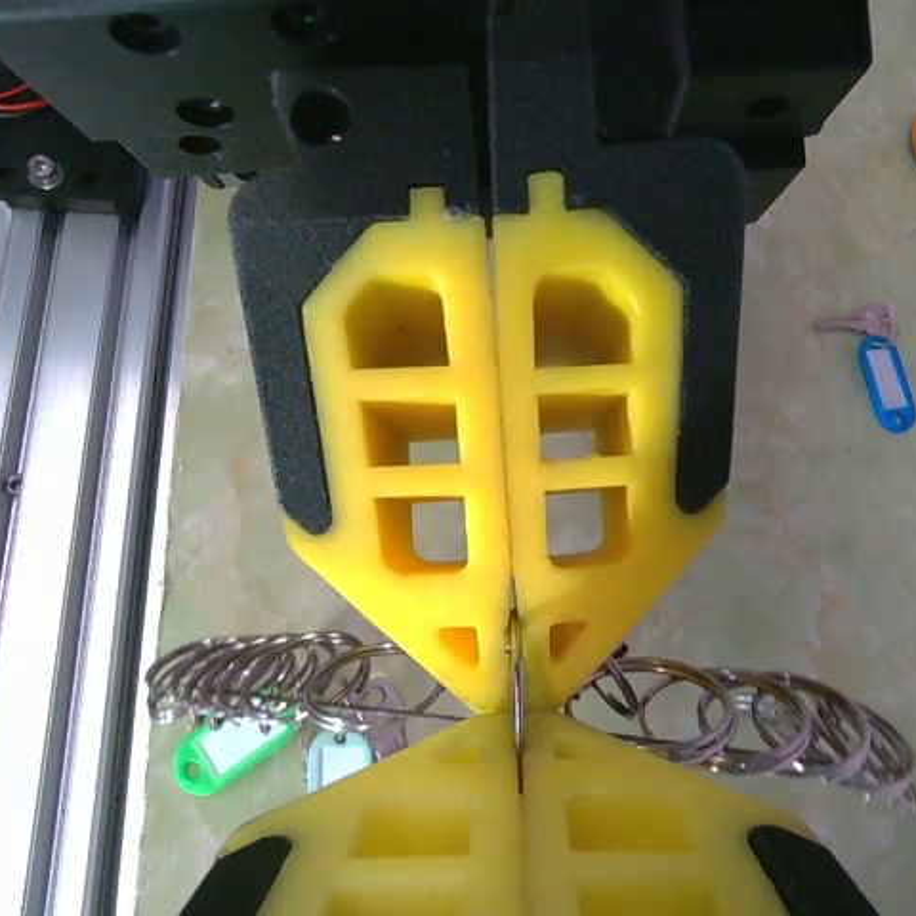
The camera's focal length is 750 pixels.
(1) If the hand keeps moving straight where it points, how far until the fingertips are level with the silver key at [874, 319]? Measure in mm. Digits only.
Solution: 289
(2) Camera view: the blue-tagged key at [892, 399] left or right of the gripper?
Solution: right
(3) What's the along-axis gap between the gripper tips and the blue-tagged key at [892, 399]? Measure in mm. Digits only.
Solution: 260
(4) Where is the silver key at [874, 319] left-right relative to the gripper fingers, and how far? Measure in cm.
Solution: right by 17.9
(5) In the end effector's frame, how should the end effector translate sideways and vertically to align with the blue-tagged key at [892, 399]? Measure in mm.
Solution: right by 181, down by 49
